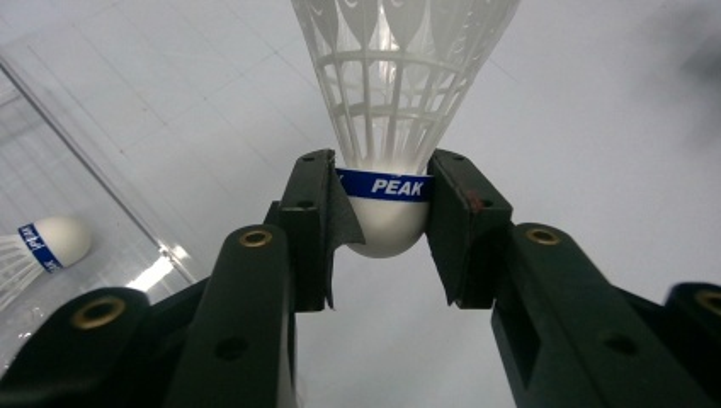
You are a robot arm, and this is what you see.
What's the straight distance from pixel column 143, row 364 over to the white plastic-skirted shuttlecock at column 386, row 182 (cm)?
Approx. 6.3 centimeters.

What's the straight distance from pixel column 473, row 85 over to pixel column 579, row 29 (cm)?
Approx. 11.9 centimeters.

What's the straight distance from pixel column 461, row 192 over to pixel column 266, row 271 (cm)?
Approx. 4.7 centimeters.

